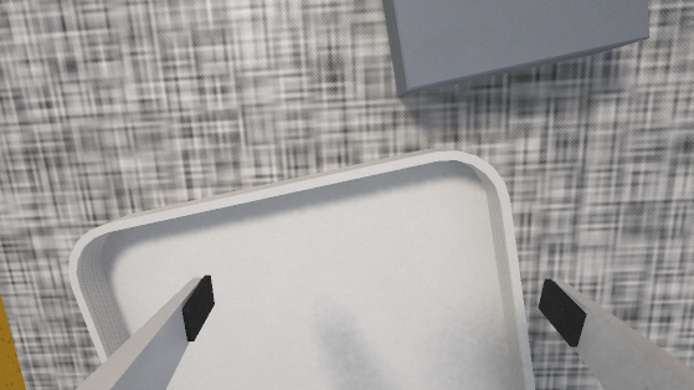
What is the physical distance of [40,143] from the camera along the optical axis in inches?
7.14

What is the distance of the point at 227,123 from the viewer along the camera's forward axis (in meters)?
0.178

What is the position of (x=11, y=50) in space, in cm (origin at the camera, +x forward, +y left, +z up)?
(17.3, 16.8, 7.2)

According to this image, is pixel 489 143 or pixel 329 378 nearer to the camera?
pixel 489 143

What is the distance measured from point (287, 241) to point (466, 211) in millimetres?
94

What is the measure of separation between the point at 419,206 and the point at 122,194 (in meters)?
0.158

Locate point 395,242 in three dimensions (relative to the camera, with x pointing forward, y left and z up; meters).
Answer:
(0.186, -0.025, -0.025)

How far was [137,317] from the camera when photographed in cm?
19.6

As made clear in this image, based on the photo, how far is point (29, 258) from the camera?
0.636 feet

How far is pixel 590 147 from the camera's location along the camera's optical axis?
17.8 cm

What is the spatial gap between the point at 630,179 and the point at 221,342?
23.1cm

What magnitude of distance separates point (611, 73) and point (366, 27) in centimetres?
11.7

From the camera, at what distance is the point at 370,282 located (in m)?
0.190

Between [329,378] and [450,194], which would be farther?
[329,378]

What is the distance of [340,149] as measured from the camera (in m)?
0.180

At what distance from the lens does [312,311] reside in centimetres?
19.4

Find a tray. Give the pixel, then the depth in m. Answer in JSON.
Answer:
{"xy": [329, 296], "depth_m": 0.192}
